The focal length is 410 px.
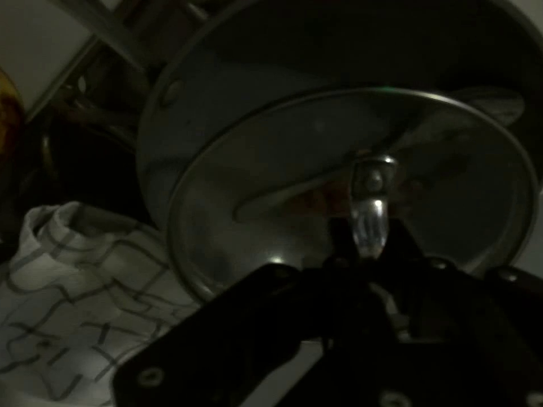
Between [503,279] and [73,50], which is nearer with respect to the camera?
[503,279]

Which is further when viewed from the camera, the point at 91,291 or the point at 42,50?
the point at 91,291

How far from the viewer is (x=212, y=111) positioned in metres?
0.191

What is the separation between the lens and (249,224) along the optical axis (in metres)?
0.200

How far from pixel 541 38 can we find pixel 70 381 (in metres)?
0.393

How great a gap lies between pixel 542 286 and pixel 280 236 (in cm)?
11.6

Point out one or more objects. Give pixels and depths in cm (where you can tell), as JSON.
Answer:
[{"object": "frying pan", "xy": [343, 47], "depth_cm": 17.2}, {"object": "clear pot lid", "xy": [303, 195]}, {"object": "checked tea towel", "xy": [77, 304], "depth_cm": 30.4}]

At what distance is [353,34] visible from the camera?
0.167m

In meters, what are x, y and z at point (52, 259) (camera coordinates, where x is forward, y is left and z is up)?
(0.248, 0.127, -0.033)

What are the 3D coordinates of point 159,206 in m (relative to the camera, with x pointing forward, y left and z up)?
(0.211, 0.056, -0.002)

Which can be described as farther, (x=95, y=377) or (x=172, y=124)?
(x=95, y=377)

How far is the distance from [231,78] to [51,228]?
0.147 metres

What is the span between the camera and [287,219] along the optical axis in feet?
0.651

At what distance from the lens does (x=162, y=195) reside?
0.209m

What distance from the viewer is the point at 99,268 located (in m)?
0.290

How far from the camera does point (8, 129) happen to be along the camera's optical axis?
9.52 inches

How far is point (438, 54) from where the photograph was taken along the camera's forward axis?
172 mm

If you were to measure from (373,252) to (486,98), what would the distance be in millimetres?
89
